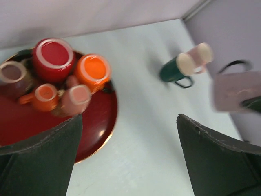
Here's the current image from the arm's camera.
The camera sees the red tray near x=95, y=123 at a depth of 0.44 meters.
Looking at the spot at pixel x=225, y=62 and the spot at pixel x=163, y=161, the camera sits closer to the spot at pixel x=163, y=161.
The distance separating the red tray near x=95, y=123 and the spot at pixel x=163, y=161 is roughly 0.26 meters.
